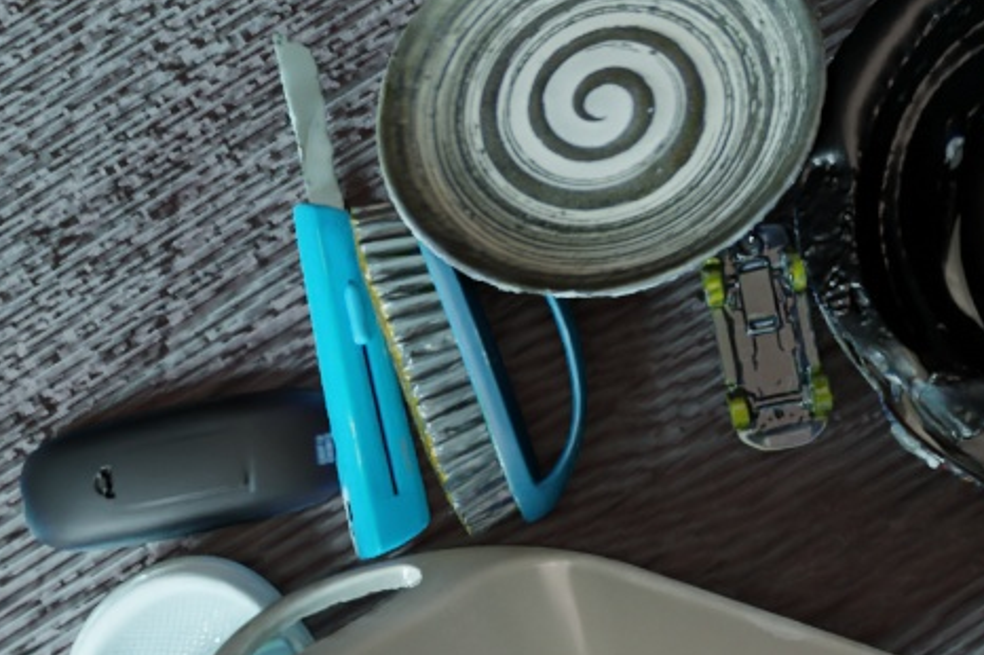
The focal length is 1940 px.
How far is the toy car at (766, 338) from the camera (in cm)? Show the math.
Edges: (746, 235), (793, 449)
Real size across the line of sight ≈ 8.8 cm
Apparent size = sqrt((793 - 746)^2 + (449 - 235)^2) = 219 px
Distance from the camera = focal length * real size / apparent size = 1940 * 8.8 / 219 = 78.0 cm
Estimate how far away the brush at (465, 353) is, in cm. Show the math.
Edges: (381, 204), (495, 525)
Real size across the line of sight ≈ 13.5 cm
Apparent size = sqrt((495 - 381)^2 + (525 - 204)^2) = 341 px
Distance from the camera = focal length * real size / apparent size = 1940 * 13.5 / 341 = 76.8 cm
